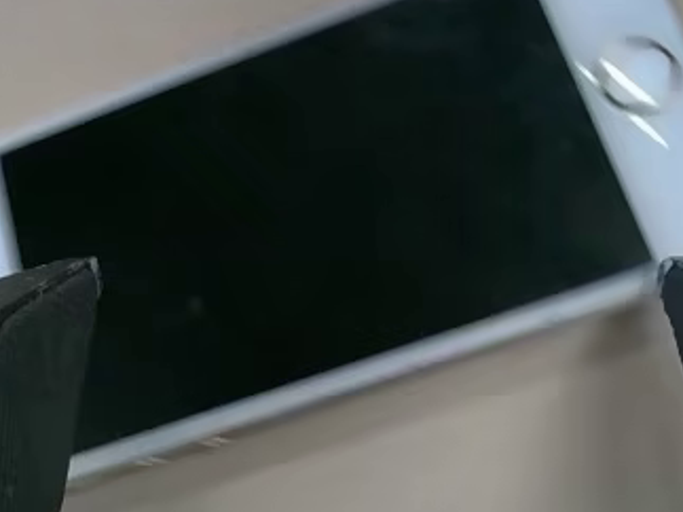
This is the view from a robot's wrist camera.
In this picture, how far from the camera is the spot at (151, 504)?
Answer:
4.4 in.
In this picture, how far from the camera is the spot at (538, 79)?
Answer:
4.5 in.
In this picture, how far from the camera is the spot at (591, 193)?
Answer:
4.3 in.
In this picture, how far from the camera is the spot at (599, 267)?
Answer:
4.2 in.
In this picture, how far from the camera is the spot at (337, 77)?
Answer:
4.7 in.
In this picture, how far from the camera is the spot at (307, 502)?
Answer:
4.3 in.
